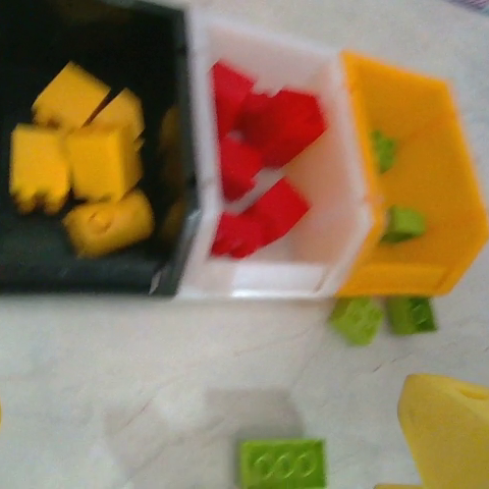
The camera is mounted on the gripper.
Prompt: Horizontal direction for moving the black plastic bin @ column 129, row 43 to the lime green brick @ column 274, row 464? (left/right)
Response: Right

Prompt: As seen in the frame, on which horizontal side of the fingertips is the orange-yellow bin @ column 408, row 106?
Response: Right

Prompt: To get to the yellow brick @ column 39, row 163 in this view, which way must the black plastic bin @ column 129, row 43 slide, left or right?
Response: Left

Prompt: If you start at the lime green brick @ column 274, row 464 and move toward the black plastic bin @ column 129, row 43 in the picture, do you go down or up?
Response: Up

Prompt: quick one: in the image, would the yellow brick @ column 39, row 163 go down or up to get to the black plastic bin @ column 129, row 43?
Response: Up

